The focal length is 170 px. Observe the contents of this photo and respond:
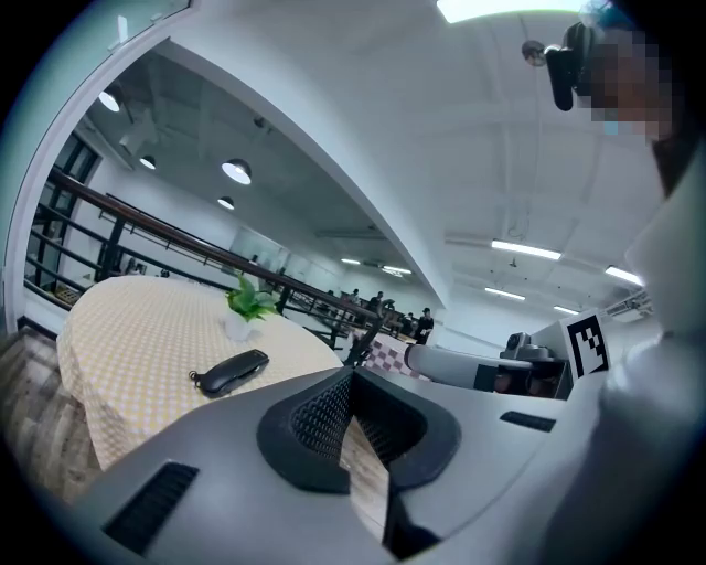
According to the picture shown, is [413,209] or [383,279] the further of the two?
[383,279]

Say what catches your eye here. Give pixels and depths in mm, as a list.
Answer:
- telephone [230, 372]: 269 mm

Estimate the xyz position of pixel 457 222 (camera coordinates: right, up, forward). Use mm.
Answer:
(2434, 1415, 3292)

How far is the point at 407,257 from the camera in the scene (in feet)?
9.360

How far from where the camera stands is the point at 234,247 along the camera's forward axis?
520.2 cm

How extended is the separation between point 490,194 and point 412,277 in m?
4.260

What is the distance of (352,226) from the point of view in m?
5.490

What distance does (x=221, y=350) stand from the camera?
1.245ft

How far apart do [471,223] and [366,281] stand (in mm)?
4618

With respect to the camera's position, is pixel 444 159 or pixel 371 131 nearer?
pixel 371 131

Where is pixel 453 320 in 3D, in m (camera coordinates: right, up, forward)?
(3.638, -1.283, 5.244)

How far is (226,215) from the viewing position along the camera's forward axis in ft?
15.645

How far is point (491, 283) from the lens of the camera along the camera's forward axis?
4.622 meters

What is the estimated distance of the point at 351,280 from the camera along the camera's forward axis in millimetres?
7395

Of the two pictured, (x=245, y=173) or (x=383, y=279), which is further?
(x=383, y=279)

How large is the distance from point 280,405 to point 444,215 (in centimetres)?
419.9

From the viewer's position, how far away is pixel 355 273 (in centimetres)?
749.5

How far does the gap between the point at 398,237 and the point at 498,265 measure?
3625 millimetres
